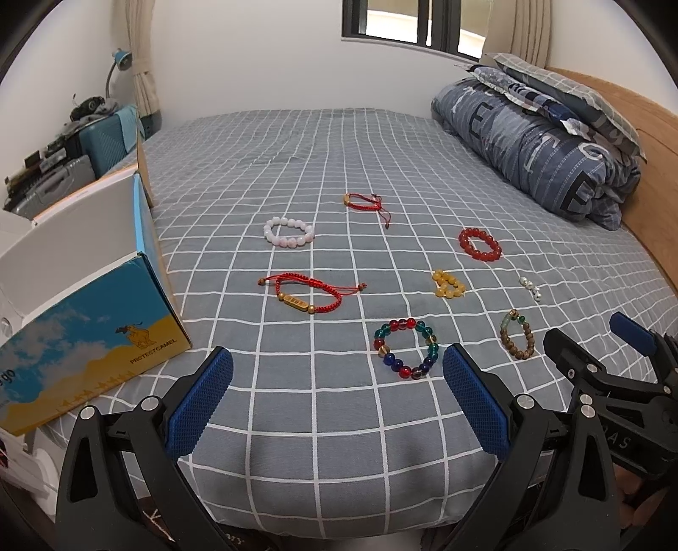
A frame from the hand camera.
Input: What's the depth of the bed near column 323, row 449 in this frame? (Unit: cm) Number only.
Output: 15.8
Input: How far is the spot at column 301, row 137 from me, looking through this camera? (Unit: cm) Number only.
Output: 82.9
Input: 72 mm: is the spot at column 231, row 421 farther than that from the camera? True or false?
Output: True.
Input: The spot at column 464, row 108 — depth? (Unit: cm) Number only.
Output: 77.4
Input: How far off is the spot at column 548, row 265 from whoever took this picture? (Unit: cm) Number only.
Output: 33.3
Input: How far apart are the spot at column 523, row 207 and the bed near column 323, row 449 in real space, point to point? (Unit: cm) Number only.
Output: 66.8
